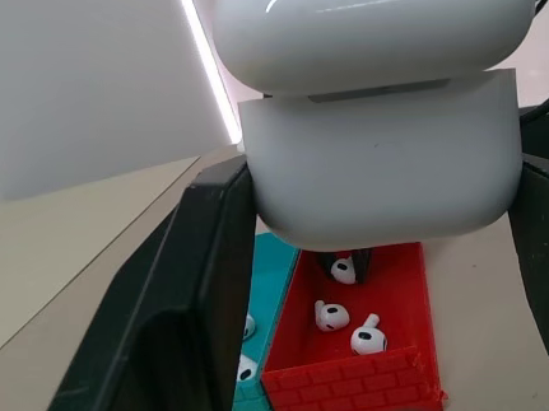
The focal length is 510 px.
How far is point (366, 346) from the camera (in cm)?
24.8
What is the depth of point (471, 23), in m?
0.076
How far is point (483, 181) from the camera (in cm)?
8.6
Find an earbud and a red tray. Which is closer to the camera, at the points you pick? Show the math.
Earbud: pixel (368, 339), depth ≈ 25.2 cm
Red tray: pixel (315, 379), depth ≈ 21.5 cm
Compare the depths: 21.5 < 25.2
Answer: red tray
